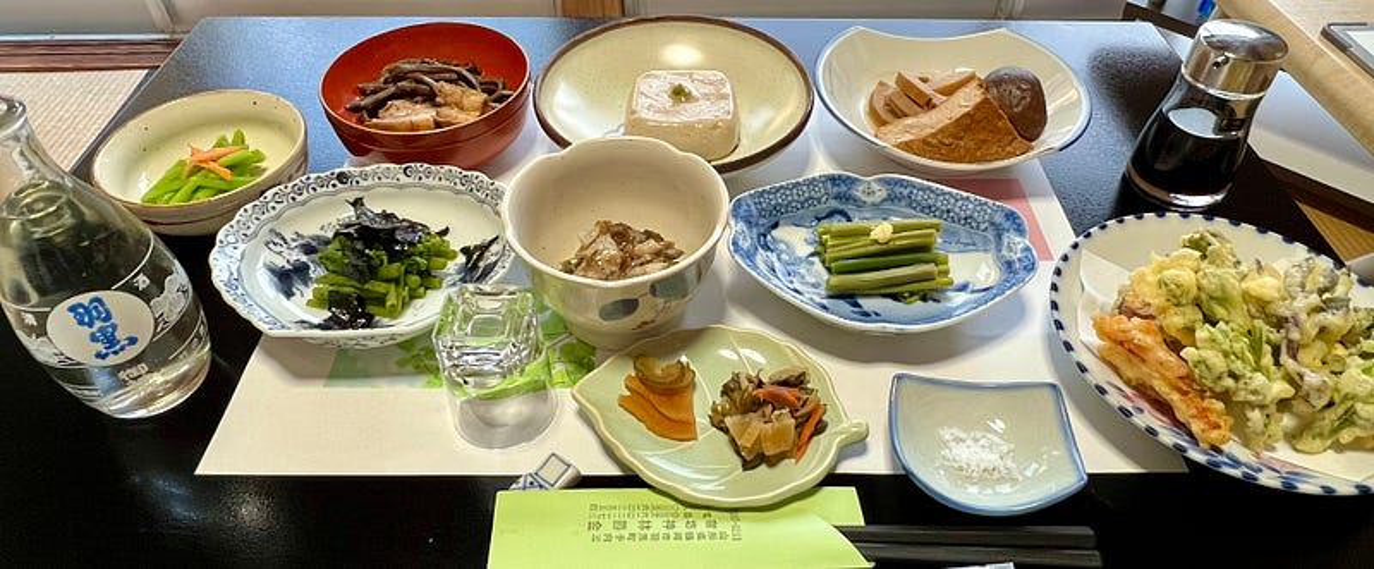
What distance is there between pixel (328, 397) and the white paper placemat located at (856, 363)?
25.5 cm
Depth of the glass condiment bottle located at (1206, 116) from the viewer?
59.9 cm
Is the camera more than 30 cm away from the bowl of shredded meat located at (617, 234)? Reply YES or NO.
YES
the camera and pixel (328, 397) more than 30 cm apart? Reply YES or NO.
YES
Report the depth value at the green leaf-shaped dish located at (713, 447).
47.7 cm
